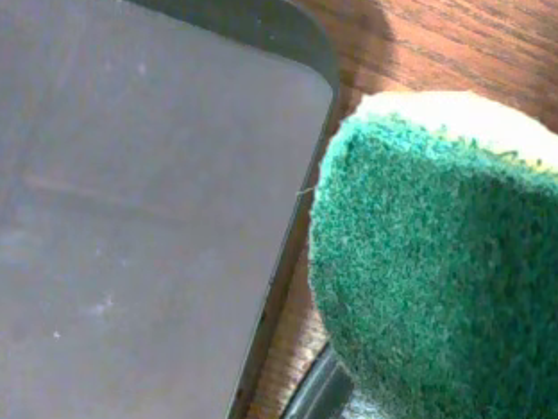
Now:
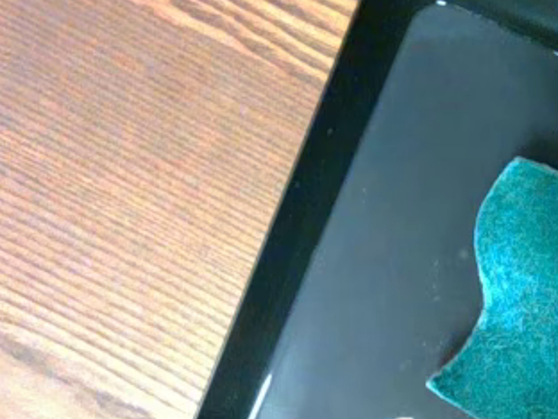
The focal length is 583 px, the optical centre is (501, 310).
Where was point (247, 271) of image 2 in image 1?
out of view
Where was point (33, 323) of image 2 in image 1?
out of view
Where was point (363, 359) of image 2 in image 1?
out of view
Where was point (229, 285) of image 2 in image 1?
out of view
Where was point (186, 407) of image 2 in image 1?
out of view
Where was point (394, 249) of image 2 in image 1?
out of view
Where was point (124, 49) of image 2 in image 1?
out of view
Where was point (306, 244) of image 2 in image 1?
out of view
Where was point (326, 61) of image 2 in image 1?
out of view
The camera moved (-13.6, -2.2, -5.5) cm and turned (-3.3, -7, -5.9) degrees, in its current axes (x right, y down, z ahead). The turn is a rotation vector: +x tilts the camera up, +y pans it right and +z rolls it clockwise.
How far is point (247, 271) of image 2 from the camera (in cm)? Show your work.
In image 1: out of view, so can't triangulate
Depth by eye: about 29.1 cm
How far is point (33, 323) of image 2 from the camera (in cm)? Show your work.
In image 1: out of view, so can't triangulate
Depth by eye: about 30.1 cm
